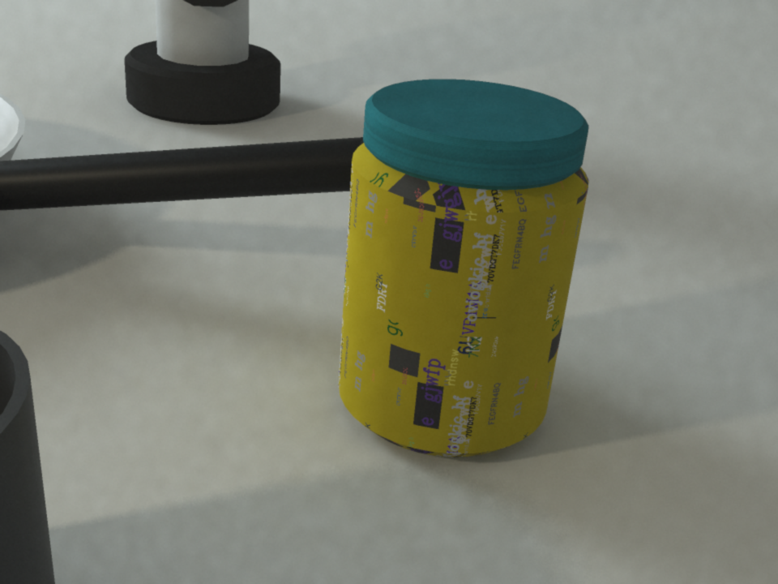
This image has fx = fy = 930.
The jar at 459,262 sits 280mm from the camera.
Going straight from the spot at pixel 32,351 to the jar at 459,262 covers 181mm.
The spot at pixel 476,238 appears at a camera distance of 276mm.
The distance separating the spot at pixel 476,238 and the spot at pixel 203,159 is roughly 157mm.
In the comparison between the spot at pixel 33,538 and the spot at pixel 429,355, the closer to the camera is the spot at pixel 33,538.
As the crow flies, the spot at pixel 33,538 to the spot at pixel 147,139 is 415mm.
